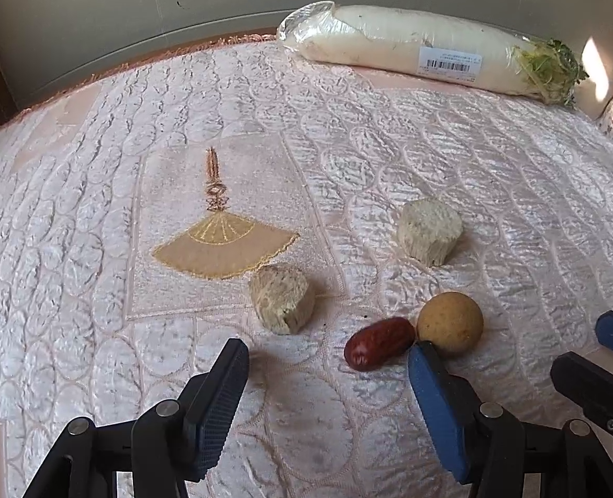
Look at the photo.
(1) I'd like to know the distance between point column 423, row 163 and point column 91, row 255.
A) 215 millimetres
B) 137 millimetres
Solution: A) 215 millimetres
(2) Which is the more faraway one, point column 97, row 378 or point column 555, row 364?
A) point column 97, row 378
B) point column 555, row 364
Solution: A) point column 97, row 378
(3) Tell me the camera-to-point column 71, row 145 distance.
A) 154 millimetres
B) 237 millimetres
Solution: B) 237 millimetres
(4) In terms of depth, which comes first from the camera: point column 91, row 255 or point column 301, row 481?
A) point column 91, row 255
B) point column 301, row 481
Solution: B) point column 301, row 481
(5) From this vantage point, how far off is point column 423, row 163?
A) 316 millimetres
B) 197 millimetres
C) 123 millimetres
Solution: B) 197 millimetres
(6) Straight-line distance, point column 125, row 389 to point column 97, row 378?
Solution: 19 millimetres
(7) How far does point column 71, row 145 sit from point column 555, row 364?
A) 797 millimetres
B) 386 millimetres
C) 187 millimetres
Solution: B) 386 millimetres
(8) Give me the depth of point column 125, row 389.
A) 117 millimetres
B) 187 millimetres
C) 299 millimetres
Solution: A) 117 millimetres
